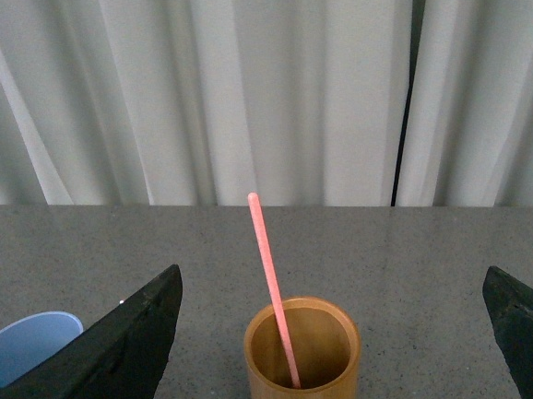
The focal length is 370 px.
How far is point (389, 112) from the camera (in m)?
0.560
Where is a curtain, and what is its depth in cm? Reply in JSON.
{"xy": [406, 88], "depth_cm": 56.9}
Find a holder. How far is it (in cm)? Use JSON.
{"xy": [302, 359], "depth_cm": 31.0}
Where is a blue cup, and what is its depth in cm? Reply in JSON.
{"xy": [32, 341], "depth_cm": 30.2}
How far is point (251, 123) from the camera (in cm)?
56.6
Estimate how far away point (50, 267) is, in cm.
52.1
